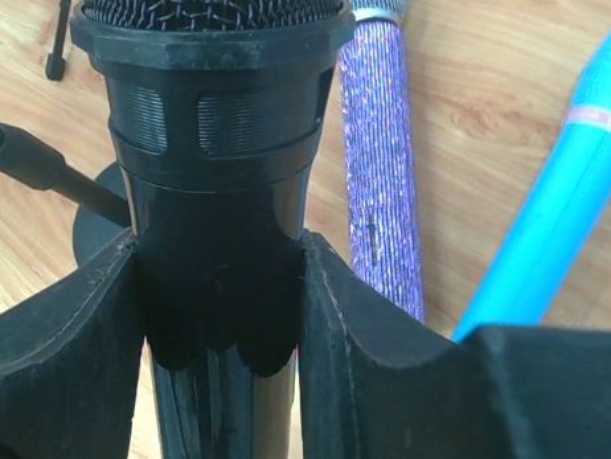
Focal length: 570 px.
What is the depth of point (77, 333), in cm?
8.4
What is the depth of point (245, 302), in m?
0.118
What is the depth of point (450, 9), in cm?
37.6
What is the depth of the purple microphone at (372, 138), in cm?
32.8
